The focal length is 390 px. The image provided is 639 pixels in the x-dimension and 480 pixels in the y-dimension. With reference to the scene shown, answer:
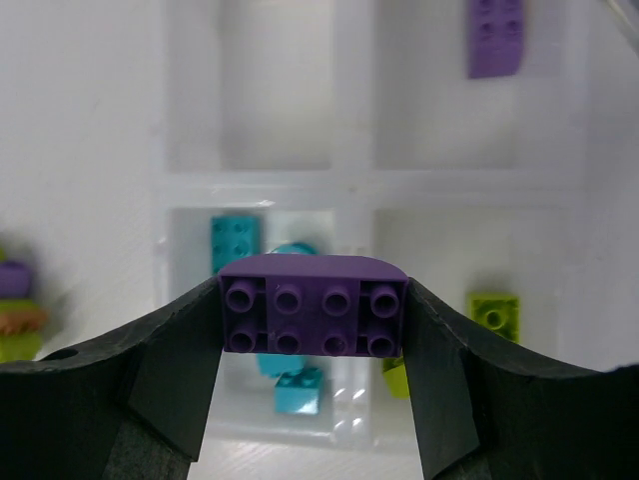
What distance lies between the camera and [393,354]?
0.442 ft

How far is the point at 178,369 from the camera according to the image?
9.8 centimetres

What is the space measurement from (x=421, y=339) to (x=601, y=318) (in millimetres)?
238

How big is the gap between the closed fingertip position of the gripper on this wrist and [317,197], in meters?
0.080

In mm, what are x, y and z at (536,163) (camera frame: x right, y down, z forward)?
(148, -52, 275)

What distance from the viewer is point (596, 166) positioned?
0.890 ft

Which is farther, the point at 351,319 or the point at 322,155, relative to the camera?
the point at 322,155

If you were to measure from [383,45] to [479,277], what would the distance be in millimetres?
182

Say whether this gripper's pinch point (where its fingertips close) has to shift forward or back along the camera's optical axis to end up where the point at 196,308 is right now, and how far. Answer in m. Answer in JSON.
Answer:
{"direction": "back", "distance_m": 0.037}

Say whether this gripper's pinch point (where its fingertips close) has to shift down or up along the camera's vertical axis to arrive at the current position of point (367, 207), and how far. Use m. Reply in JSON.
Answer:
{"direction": "up", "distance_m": 0.035}

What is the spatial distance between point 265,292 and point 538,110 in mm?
245

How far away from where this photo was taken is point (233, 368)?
1.017 feet

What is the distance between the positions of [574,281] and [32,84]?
453 millimetres

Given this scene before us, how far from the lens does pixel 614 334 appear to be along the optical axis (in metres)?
0.275

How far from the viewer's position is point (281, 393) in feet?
0.883

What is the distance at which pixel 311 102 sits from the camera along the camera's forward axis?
29.3 cm

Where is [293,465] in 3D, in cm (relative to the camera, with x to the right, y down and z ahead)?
(-2.8, 18.2, 31.2)

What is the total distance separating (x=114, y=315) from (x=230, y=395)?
0.401 ft

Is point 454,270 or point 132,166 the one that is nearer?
point 454,270

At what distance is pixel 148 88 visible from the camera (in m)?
0.310

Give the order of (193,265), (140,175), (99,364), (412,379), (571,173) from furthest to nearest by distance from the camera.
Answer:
(140,175) → (571,173) → (193,265) → (412,379) → (99,364)

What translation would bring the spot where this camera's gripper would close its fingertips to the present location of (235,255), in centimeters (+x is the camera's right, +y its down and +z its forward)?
(-6.0, -0.6, 12.9)

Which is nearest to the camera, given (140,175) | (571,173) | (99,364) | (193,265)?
(99,364)

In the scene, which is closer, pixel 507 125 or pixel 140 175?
pixel 507 125

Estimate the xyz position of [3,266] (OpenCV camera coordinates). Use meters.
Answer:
(-0.251, 0.022, 0.300)

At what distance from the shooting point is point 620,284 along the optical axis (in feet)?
0.896

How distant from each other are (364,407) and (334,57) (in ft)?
0.797
